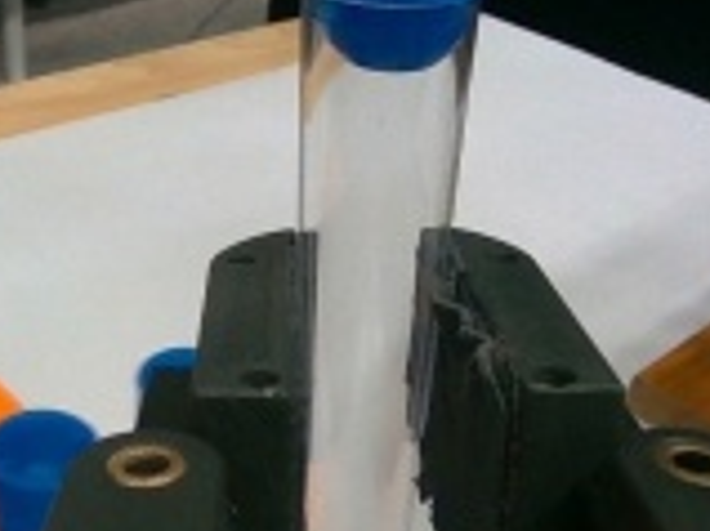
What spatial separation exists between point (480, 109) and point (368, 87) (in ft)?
1.643

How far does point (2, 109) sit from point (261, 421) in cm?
49.6

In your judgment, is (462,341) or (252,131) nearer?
(462,341)

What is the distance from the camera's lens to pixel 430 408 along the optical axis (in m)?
0.091

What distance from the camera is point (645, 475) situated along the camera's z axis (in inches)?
2.83

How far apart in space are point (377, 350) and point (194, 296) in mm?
294

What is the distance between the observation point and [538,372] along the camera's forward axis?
7.7 cm

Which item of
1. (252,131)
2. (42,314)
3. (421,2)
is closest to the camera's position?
(421,2)

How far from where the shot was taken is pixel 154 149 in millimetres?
467

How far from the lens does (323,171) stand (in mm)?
75

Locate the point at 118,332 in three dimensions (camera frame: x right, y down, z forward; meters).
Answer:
(-0.086, 0.024, 0.344)

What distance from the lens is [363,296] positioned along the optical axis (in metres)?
0.078

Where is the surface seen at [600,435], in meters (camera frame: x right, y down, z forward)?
(0.019, 0.013, 0.076)

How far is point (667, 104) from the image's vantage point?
60.3 cm

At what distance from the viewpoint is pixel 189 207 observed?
0.426m

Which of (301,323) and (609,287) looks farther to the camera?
(609,287)

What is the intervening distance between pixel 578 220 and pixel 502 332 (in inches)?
15.53

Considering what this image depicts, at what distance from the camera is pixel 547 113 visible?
1.854ft

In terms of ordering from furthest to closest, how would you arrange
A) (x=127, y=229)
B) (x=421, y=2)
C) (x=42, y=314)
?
(x=127, y=229) → (x=42, y=314) → (x=421, y=2)

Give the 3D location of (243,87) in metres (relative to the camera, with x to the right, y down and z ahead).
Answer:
(-0.064, -0.100, 0.543)

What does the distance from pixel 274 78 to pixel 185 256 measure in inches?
7.87

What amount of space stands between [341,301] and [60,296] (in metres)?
0.298

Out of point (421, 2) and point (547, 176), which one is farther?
point (547, 176)
